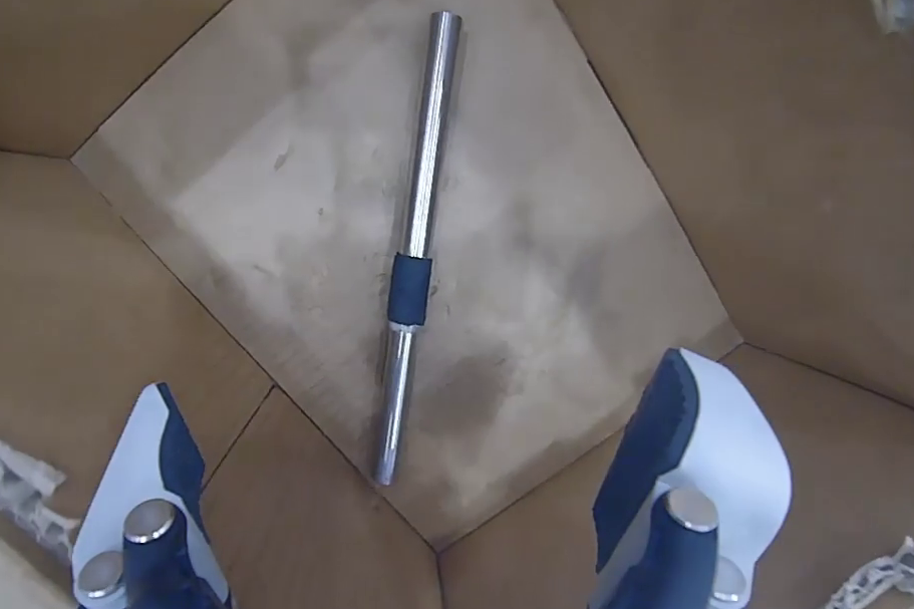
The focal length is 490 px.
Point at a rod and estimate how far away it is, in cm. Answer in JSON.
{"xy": [411, 268], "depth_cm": 23.2}
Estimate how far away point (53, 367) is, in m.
0.14
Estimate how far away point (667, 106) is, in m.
0.20
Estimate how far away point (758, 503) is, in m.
0.08
